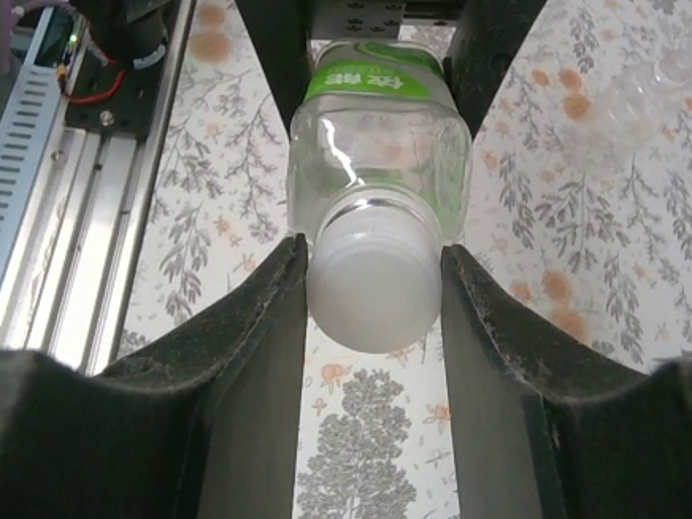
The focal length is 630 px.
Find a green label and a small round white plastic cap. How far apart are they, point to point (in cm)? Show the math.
Green label: pixel (340, 76), depth ≈ 20.1 cm
Small round white plastic cap: pixel (375, 259), depth ≈ 14.1 cm
Gap across the image ≈ 5.2 cm
Depth gap = 20.1 - 14.1 = 6.0 cm
Distance = √(gap across the image² + depth gap²) = √(5.2² + 6.0²) = 7.9 cm
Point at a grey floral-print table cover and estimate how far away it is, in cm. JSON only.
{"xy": [683, 254], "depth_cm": 64.6}
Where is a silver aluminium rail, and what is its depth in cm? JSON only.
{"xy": [48, 246], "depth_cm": 49.2}
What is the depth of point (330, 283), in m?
0.143
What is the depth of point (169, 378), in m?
0.070
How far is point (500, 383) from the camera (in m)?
0.074
